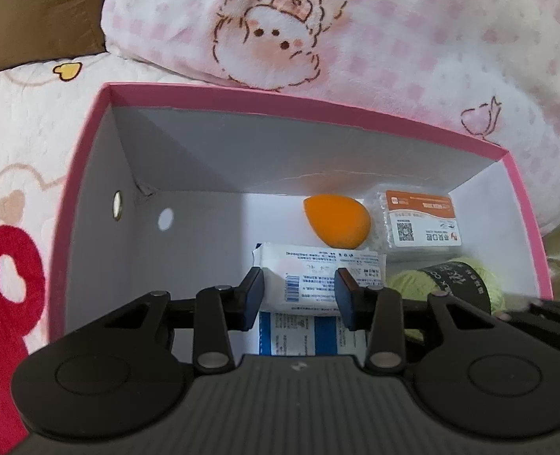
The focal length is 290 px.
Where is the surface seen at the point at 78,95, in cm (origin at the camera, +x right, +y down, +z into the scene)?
(-19.0, -11.8, 20.6)

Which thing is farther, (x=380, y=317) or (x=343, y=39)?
(x=343, y=39)

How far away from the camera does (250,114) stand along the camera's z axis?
0.450 ft

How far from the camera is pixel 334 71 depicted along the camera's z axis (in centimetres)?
21.6

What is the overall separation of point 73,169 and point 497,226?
278 millimetres

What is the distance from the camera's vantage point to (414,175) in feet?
0.680

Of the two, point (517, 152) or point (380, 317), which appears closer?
point (380, 317)

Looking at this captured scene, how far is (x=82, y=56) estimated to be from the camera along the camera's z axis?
21.8cm

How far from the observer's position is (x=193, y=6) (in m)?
0.180

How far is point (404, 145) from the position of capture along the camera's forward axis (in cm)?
16.9

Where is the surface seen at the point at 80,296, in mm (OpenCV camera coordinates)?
(-84, 30, 100)

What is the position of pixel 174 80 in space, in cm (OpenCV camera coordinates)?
(-9.9, -13.2, 23.5)

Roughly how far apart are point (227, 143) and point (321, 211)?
8.6 centimetres

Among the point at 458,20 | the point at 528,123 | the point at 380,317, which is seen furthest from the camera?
the point at 528,123

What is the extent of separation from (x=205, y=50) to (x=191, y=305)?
210 millimetres

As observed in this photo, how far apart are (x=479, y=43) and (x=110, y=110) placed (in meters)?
0.280

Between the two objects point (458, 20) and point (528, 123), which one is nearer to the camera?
point (458, 20)

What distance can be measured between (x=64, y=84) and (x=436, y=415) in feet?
1.108

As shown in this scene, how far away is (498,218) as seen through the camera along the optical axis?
19.2cm

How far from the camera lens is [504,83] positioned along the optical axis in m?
0.188

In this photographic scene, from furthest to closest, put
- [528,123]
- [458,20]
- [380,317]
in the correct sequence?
[528,123], [458,20], [380,317]

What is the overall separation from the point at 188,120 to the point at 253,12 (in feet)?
0.410

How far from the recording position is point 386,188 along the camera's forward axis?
0.223 m
